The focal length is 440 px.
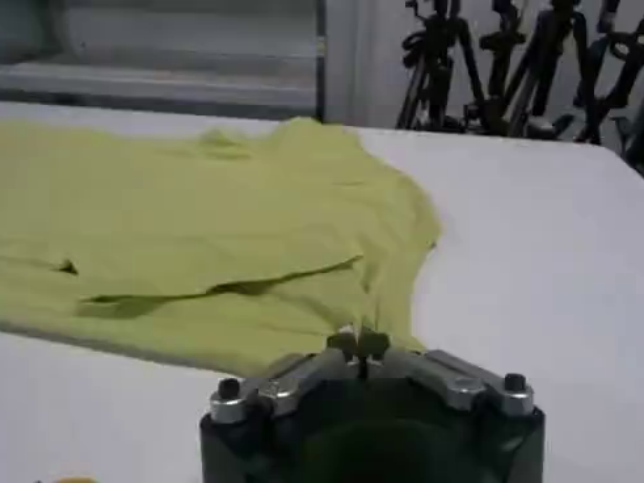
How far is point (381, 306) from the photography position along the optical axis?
0.267m

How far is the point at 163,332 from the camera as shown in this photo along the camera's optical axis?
24.9 cm

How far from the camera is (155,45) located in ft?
4.491

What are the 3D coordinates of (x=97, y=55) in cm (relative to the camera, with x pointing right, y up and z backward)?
(-66.2, 54.8, -132.6)

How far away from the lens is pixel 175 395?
0.725ft

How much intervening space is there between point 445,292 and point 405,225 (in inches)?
3.13

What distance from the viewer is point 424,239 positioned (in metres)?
0.331

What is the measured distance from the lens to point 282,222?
0.351 metres

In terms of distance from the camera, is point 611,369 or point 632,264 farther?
point 632,264

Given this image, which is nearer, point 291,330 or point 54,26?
point 291,330

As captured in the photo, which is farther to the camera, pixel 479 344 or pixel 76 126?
pixel 76 126

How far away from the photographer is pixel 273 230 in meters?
0.338

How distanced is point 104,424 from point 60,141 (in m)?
0.372

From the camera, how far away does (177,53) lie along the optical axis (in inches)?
53.13

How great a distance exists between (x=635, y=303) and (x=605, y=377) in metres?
0.078

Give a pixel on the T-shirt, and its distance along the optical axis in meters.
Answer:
(173, 223), 0.352 meters

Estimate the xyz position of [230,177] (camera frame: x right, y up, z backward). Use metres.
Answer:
(-0.086, 0.060, -0.419)

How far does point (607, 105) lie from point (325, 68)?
0.798m
